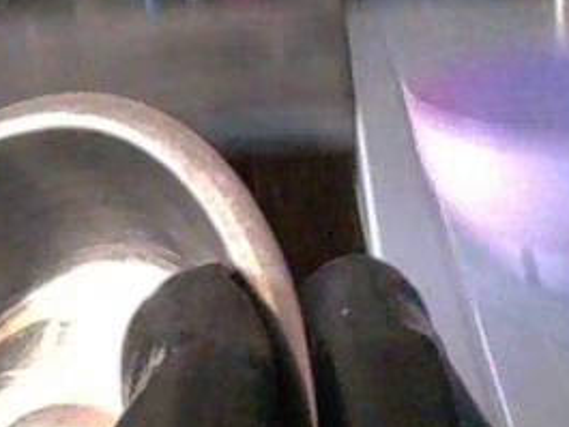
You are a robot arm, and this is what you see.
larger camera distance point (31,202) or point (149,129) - point (31,202)
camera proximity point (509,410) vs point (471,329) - point (509,410)
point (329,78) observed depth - 58.5 centimeters
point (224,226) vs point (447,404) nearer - point (447,404)
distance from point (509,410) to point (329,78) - 37.8 centimeters
